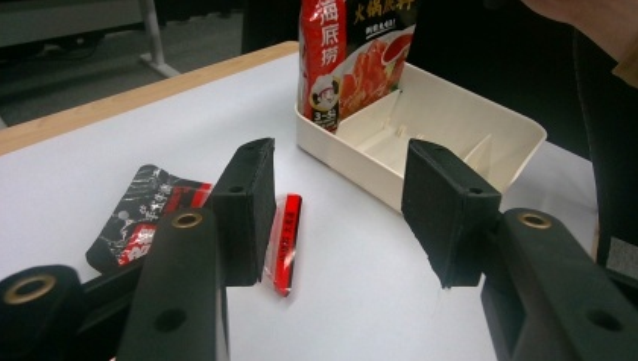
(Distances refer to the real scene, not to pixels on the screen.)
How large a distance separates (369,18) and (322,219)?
0.666 feet

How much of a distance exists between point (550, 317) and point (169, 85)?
1.736ft

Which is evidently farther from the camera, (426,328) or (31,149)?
(31,149)

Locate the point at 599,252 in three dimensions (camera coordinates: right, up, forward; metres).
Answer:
(0.297, -0.077, 0.348)

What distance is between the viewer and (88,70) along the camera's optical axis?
168.0cm

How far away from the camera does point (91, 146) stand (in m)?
0.35

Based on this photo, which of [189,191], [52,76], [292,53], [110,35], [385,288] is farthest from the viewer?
[110,35]

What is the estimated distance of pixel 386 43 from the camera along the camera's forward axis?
0.35 m

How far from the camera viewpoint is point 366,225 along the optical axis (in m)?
0.32

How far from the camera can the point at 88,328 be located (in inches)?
2.38

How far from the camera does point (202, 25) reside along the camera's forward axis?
2.32 m

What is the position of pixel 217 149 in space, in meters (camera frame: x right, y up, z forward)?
(-0.115, 0.035, 0.373)

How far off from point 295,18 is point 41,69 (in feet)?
4.28

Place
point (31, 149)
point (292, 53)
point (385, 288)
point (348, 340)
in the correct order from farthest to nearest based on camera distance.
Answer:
point (292, 53) → point (31, 149) → point (385, 288) → point (348, 340)

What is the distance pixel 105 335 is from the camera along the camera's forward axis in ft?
0.21

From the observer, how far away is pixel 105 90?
1.57 m

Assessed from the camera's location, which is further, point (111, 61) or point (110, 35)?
point (110, 35)

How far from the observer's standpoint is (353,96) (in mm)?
361

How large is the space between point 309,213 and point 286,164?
74 mm

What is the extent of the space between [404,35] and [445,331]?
0.30 m

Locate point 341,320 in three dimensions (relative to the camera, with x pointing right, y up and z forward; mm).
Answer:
(17, -107, 249)

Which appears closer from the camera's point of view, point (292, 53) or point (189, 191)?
point (189, 191)

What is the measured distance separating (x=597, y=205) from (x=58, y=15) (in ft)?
6.12
